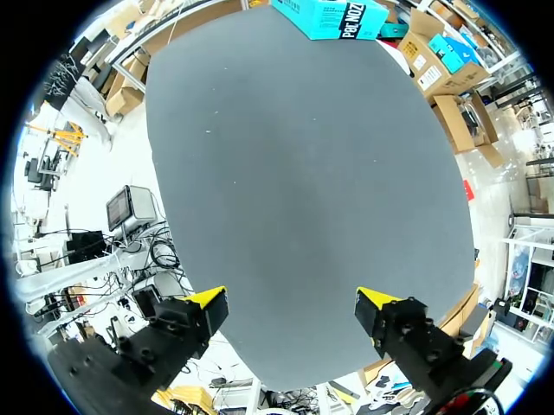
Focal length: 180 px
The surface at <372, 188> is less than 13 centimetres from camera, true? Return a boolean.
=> false
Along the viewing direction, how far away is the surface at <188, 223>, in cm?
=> 30.6
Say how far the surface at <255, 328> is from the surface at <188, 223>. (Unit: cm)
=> 24.3
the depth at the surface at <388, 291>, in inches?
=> 12.3
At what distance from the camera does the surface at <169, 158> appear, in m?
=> 0.302
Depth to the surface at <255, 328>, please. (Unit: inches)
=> 12.2
